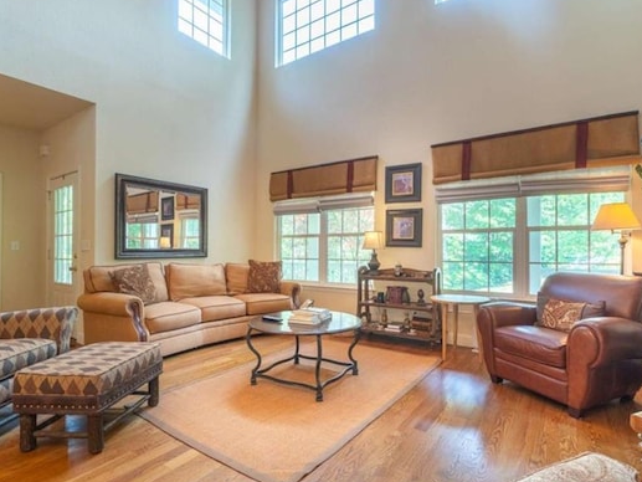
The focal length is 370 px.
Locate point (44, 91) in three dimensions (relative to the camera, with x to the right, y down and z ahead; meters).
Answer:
(-2.75, -1.49, 3.80)

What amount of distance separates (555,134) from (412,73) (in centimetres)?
180

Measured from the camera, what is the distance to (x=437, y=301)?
3509 millimetres

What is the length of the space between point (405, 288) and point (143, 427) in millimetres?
2971

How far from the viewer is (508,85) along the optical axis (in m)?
3.87

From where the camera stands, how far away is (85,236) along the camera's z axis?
4236mm

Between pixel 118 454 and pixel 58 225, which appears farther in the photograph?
pixel 58 225

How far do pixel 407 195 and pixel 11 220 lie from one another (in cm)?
497

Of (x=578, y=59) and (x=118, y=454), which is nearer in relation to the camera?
(x=118, y=454)

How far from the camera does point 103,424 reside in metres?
2.13

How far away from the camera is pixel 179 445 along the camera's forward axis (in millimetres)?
2021

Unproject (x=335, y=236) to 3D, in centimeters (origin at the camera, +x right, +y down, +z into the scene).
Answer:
(22, -6, 520)

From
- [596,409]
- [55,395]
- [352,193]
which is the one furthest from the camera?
[352,193]

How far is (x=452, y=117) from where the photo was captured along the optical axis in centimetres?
421

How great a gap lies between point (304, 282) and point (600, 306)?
363cm

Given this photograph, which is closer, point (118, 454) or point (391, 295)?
point (118, 454)

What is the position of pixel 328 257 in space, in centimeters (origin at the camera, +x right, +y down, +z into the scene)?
(11, 24, 528)

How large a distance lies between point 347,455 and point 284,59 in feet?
18.5

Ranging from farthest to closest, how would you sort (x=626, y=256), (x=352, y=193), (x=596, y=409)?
(x=352, y=193), (x=626, y=256), (x=596, y=409)

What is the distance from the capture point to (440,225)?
4.33 metres

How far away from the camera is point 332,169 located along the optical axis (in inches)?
200

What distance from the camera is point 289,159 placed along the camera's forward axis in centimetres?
557

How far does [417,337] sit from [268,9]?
18.0 feet
